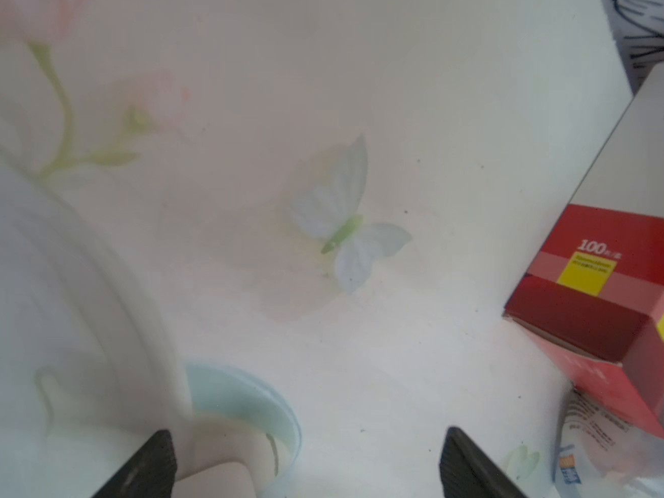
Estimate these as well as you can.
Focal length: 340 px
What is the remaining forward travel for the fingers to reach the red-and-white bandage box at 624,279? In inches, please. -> 1.9 inches
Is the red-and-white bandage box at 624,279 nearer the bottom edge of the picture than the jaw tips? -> no
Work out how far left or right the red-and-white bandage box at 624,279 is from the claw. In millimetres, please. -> right 119 millimetres
